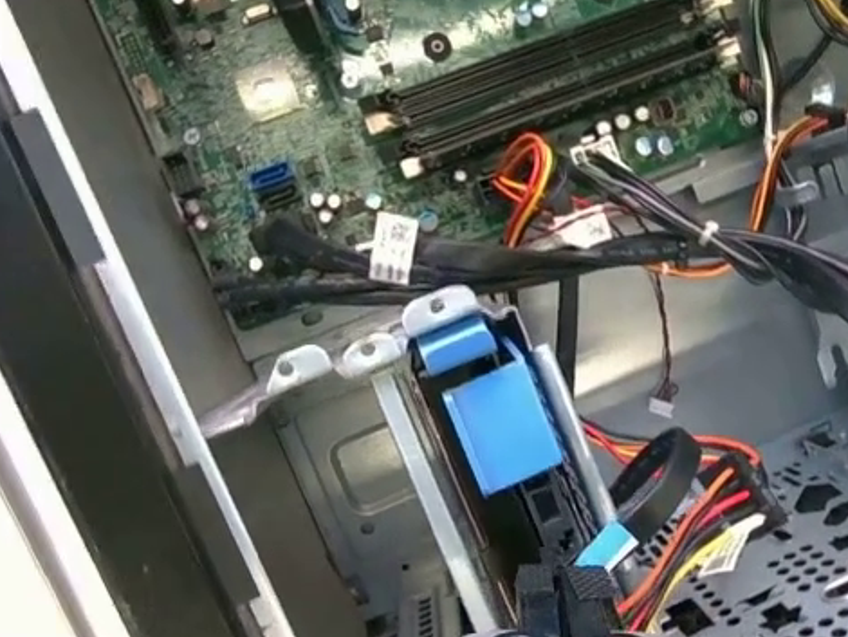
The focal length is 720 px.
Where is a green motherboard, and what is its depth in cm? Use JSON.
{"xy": [451, 35], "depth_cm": 29.5}
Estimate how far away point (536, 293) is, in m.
0.322
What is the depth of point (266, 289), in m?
0.242
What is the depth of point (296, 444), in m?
0.307
